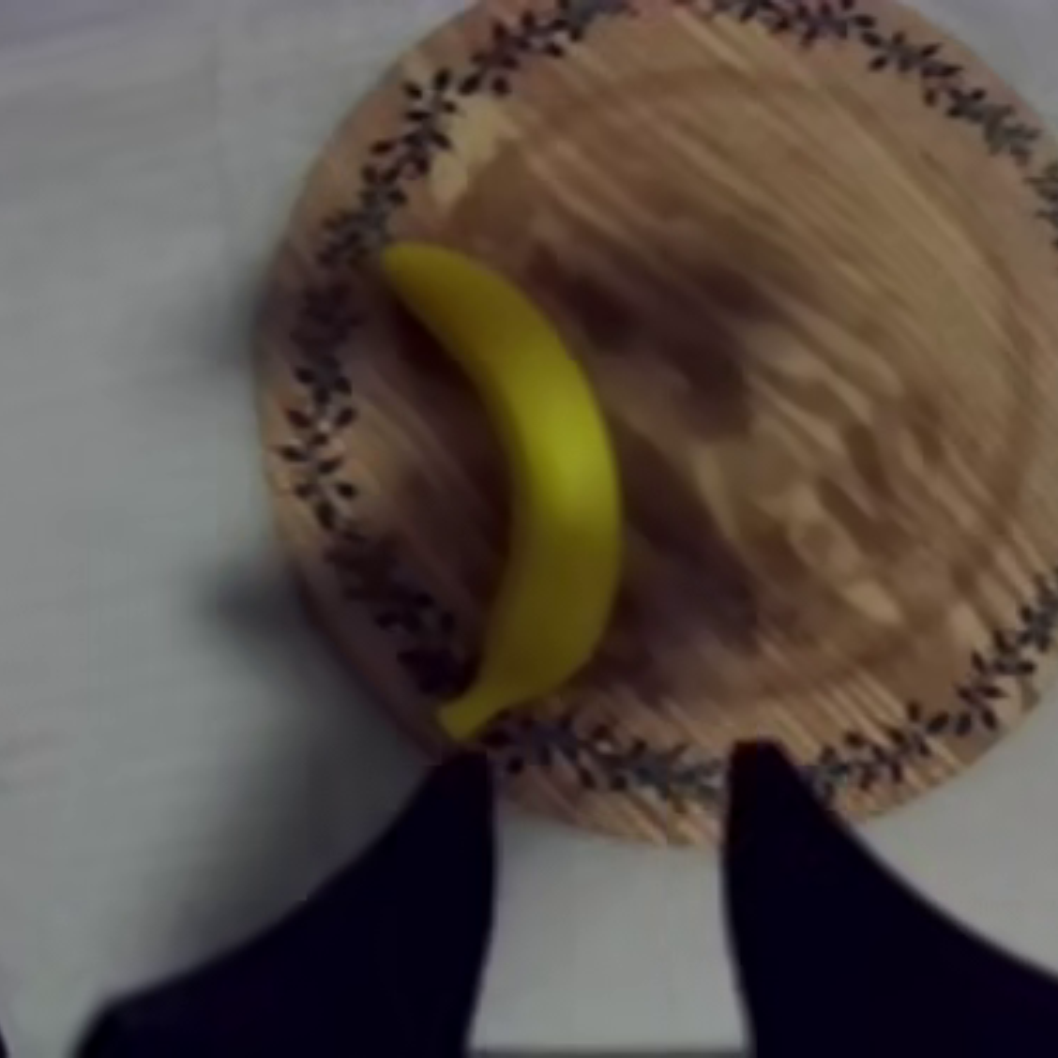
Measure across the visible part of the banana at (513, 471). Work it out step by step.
Physical span ≈ 12.5 cm
Endpoints: (489, 269), (540, 696)
Span in pixels = √((540 − 489)² + (696 − 269)²) = 430 px
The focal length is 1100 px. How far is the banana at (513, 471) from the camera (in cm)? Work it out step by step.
Depth = focal length × physical span ÷ span in pixels = 1100 × 12.5 ÷ 430 = 32.0 cm
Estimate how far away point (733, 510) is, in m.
0.347
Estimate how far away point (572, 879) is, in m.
0.337
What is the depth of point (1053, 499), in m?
0.363
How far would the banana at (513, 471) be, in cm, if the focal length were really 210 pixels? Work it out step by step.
Depth = focal length × physical span ÷ span in pixels = 210 × 12.5 ÷ 430 = 6.1 cm
